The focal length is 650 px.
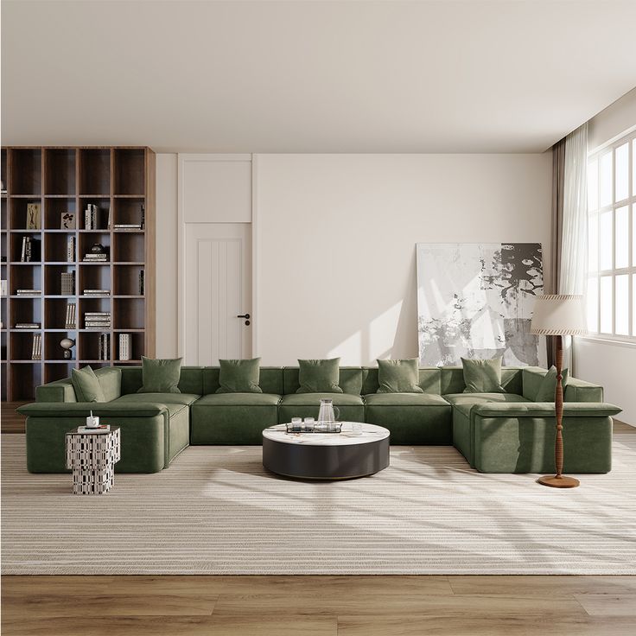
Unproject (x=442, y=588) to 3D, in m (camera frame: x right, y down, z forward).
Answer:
(0.58, 1.27, 3.04)

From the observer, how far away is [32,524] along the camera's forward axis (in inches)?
154

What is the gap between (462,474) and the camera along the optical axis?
16.8 feet

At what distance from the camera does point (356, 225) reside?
9195 mm

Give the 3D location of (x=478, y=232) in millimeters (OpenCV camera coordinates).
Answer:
(2262, -1213, 9188)

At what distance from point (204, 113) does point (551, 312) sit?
14.6ft

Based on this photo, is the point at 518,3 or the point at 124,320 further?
the point at 124,320

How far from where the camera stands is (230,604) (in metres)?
2.88

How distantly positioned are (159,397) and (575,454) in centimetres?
384

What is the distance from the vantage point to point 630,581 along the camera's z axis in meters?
3.14

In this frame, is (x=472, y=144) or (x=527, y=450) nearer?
(x=527, y=450)

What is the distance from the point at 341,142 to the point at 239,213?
1.77 meters

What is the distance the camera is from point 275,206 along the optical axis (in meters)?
9.16

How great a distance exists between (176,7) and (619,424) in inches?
238

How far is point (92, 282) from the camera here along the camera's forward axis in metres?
9.04

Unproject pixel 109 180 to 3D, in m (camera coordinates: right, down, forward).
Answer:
(-2.88, -1.90, 8.98)

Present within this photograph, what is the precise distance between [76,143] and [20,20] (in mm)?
3779

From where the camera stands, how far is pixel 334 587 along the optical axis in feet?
10.0

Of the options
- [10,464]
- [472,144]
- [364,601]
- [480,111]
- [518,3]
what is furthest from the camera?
[472,144]

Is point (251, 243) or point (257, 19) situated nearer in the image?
point (257, 19)

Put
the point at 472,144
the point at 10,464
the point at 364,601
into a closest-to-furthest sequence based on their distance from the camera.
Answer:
the point at 364,601 → the point at 10,464 → the point at 472,144

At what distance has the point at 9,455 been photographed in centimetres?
571

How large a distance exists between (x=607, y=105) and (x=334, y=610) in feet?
20.2
